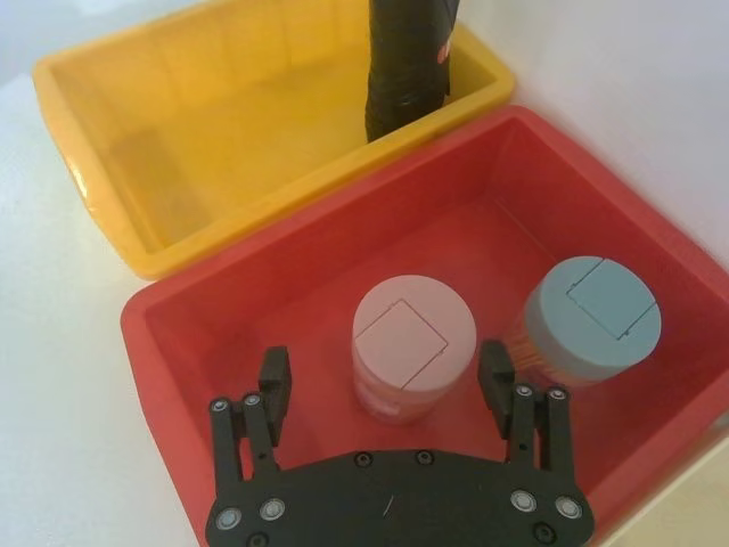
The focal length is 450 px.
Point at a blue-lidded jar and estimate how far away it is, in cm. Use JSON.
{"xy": [592, 326], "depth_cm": 17.7}
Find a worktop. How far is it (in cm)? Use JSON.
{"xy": [47, 376], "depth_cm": 24.9}
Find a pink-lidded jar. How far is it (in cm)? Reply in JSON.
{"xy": [410, 360], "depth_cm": 17.0}
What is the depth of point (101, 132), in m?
0.302
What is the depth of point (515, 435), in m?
0.134
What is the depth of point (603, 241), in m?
0.240
